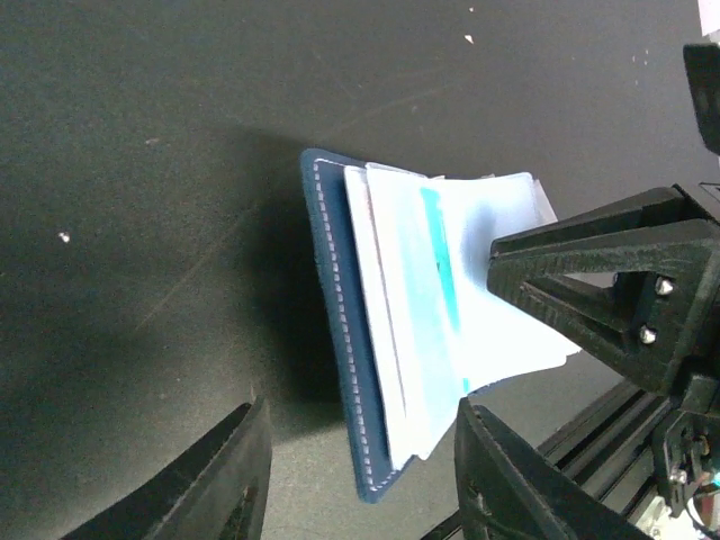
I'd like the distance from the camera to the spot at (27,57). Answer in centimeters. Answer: Approximately 11.0 cm.
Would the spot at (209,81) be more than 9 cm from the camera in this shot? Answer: Yes.
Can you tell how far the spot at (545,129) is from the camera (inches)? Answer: Approximately 10.8 in.
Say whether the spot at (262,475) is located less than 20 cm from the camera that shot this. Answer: Yes.
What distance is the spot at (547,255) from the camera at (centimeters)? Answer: Approximately 17.4 cm.
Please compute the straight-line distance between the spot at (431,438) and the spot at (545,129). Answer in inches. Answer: Approximately 8.4 in.
